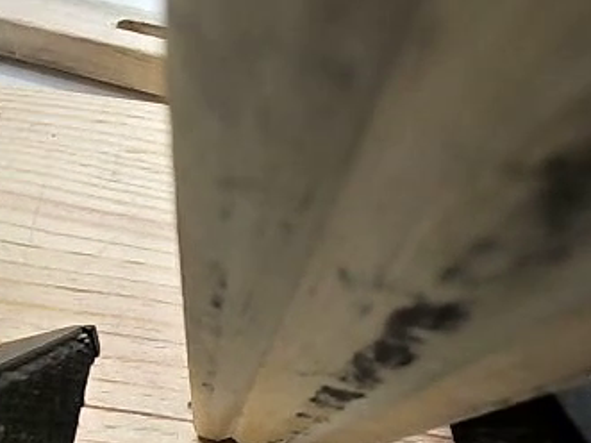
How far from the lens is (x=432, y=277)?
48 mm

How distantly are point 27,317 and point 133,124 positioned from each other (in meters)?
0.09

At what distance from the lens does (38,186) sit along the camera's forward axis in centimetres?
16.3

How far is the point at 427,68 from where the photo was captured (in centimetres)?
3.4

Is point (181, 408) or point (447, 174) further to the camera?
point (181, 408)

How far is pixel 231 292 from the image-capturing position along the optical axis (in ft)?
0.20

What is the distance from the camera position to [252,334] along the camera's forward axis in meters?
0.07

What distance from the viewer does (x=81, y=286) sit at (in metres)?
0.14

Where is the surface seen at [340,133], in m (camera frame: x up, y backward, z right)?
(0.006, -0.039, 0.003)

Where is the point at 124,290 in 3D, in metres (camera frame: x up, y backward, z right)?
(-0.018, -0.140, -0.046)

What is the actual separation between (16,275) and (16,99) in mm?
82

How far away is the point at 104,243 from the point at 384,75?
0.13 meters

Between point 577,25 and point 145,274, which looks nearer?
point 577,25

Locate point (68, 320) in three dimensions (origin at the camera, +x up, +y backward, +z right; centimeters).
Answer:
(-2.5, -13.1, -5.8)

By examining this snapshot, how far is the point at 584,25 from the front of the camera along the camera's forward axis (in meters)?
0.03

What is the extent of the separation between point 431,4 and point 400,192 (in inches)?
0.51

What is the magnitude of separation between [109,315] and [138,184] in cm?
5.1

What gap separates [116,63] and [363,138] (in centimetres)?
21.2

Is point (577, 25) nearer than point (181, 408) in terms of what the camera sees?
Yes

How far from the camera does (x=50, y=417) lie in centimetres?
7.5

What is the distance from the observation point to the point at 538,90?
3.3cm
